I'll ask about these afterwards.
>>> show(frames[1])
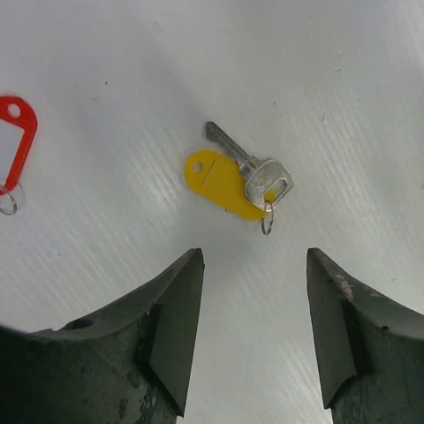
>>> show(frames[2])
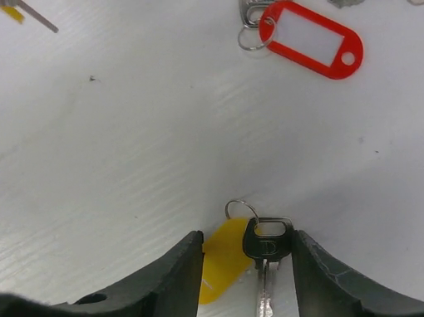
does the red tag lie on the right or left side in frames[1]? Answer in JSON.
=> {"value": "left"}
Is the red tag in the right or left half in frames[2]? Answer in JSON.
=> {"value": "right"}
